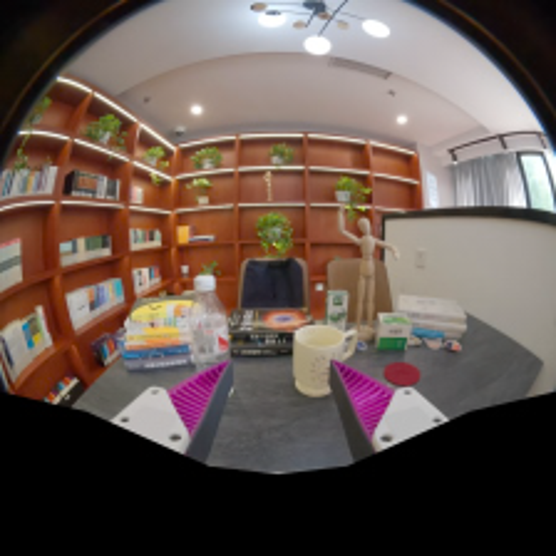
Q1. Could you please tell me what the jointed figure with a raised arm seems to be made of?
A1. Light-coloured wood

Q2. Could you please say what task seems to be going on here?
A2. The open gripper seems to be approaching the cream mug, perhaps to grasp it.

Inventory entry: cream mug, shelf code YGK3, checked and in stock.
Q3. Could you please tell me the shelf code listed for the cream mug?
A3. The shelf code listed for the cream mug is YGK3.

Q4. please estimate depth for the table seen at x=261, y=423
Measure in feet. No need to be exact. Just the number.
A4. 1

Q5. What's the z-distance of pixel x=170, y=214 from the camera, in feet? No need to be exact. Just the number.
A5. 8

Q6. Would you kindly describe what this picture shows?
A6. A two-fingered gripper faces a dark grey table holding a cream mug, a clear bottle, books and a figure, with reddish-brown shelves of books and plants behind.

